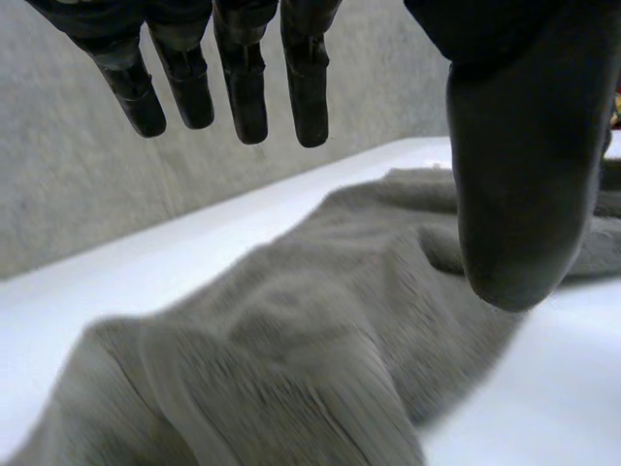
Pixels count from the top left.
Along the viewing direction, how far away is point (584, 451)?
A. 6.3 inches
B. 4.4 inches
A
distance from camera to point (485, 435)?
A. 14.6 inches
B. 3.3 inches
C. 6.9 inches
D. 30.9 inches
C
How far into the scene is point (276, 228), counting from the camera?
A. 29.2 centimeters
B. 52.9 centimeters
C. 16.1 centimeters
B
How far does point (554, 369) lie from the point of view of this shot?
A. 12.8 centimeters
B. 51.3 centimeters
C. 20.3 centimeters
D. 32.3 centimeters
C
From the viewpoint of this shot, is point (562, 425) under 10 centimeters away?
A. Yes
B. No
B
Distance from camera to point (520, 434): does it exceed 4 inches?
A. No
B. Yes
B
